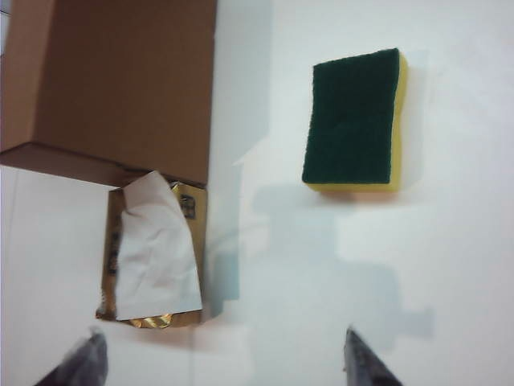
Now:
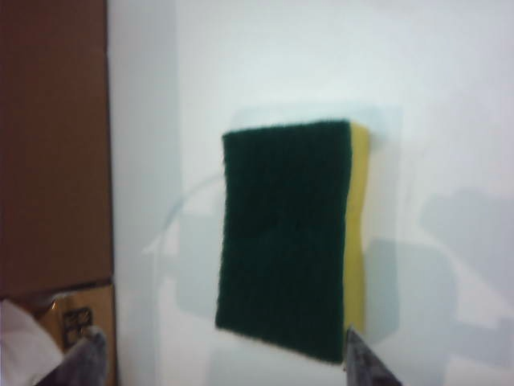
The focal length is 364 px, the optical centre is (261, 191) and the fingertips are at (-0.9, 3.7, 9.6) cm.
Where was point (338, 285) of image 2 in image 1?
[388, 141]
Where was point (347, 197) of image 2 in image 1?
[395, 93]
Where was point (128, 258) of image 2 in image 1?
[220, 171]
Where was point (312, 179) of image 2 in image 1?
[373, 84]
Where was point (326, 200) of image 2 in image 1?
[382, 95]
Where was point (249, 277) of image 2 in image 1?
[327, 149]
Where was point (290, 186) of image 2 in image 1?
[358, 91]
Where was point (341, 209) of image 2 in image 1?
[392, 98]
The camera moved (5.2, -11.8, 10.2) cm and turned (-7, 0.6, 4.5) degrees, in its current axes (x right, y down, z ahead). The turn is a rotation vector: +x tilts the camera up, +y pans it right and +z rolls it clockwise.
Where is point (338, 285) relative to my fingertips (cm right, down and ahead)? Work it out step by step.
In image 1: (388, 141)
Lens distortion: small
Without the rotation = (388, 141) rotated by (7, -0.6, -4.5) degrees = (381, 85)
Disparity in y = 85 - 285 = -200 px
Pixels from centre = 85 - 191 = -106 px
Depth = (focal length * move down - pixels from centre * move ahead) / disparity = (364 * (-11.8) - (-106) * 10.2) / (-200) = (-4295.2 - (-1081.2)) / (-200) = -3214 / (-200) = 16.1 cm
Right of the camera = (x - centre x) * depth / focal length = (338 - 261) * 16.1 / 364 = 3.4 cm
Down from the camera = (y - centre y) * depth / focal length = (285 - 191) * 16.1 / 364 = 4.2 cm
Offset = (right, down, depth) - fingertips = (3.4, 4.2, 16.1) - (-0.9, 3.7, 9.6) = (4.3, 0.5, 6.5) cm
Between the fingers? no
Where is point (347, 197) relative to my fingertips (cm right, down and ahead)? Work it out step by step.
In image 1: (395, 93)
Lens distortion: small
Without the rotation = (395, 93) rotated by (7, -0.6, -4.5) degrees = (386, 33)
Disparity in y = 33 - 197 = -164 px
Pixels from centre = 33 - 191 = -158 px
Depth = (focal length * move down - pixels from centre * move ahead) / disparity = (364 * (-11.8) - (-158) * 10.2) / (-164) = (-4295.2 - (-1611.6)) / (-164) = -2683.6 / (-164) = 16.4 cm
Right of the camera = (x - centre x) * depth / focal length = (347 - 261) * 16.4 / 364 = 3.9 cm
Down from the camera = (y - centre y) * depth / focal length = (197 - 191) * 16.4 / 364 = 0.3 cm
Offset = (right, down, depth) - fingertips = (3.9, 0.3, 16.4) - (-0.9, 3.7, 9.6) = (4.8, -3.4, 6.8) cm
Between the fingers? no
